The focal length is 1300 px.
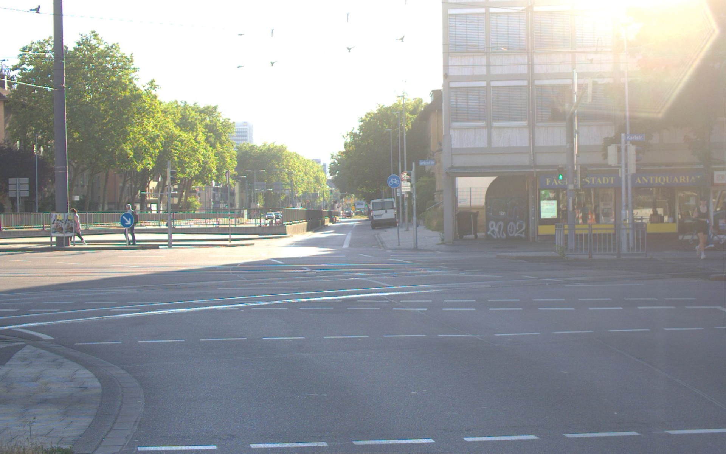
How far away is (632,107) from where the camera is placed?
52032mm

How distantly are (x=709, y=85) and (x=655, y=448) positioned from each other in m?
48.1

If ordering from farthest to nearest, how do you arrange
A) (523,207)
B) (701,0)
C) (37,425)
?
(523,207), (701,0), (37,425)

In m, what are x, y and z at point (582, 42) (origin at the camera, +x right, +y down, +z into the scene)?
(9.36, -7.54, 54.72)

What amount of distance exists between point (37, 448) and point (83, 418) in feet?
6.24

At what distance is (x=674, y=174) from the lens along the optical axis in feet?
173

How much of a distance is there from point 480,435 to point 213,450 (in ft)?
5.95

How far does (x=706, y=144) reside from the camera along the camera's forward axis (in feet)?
166

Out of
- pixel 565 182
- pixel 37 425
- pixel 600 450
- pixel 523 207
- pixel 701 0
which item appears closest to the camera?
pixel 600 450

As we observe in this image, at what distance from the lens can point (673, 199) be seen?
61023 millimetres

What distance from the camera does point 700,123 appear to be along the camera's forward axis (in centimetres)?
5015

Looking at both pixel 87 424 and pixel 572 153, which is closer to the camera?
pixel 87 424

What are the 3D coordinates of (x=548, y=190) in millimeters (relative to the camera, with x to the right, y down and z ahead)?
(7974, -1326, 54838)

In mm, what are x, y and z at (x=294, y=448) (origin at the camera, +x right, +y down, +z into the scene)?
(-417, 1418, 8193)

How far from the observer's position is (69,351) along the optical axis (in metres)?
13.9

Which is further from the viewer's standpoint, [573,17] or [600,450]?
[573,17]

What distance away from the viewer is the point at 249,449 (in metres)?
8.14

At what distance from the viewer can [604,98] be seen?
4503 centimetres

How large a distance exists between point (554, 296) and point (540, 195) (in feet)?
126

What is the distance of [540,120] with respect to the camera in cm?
5495

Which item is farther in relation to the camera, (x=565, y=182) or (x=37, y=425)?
(x=565, y=182)

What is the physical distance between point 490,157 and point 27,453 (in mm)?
48806

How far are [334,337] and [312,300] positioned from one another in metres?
5.67
